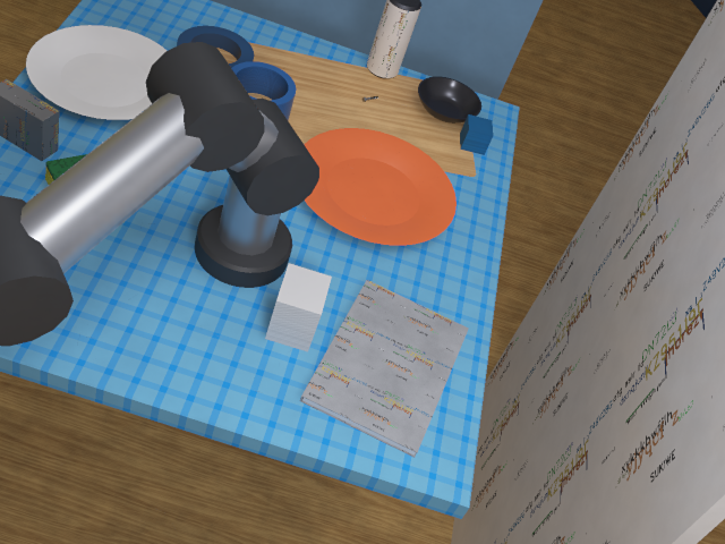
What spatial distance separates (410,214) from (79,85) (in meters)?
0.49

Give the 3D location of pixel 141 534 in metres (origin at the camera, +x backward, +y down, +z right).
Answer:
(-1.723, 0.484, -0.408)

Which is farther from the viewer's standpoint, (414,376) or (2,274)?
(414,376)

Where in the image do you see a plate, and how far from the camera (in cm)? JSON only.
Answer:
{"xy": [380, 187], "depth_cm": 130.5}

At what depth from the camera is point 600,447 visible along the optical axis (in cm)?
124.2

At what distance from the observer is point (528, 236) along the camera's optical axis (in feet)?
8.48

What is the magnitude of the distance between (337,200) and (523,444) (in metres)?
0.60

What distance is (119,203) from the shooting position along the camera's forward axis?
33.39 inches

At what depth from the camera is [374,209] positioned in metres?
1.27

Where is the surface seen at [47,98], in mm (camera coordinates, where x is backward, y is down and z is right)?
(-1227, -228, -414)

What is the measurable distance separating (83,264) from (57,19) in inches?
72.32

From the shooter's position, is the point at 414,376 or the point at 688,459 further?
the point at 414,376

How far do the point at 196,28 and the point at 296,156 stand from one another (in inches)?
20.24

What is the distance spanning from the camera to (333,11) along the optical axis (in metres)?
1.84

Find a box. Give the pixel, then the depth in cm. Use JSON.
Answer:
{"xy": [24, 119], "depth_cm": 114.3}

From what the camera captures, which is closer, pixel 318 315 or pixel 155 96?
pixel 155 96

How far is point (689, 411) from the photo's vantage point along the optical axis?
1017 mm

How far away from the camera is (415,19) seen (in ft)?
4.67

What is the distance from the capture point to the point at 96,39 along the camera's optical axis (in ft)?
4.42

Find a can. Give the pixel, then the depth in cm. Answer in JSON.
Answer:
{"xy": [393, 37], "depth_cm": 143.3}
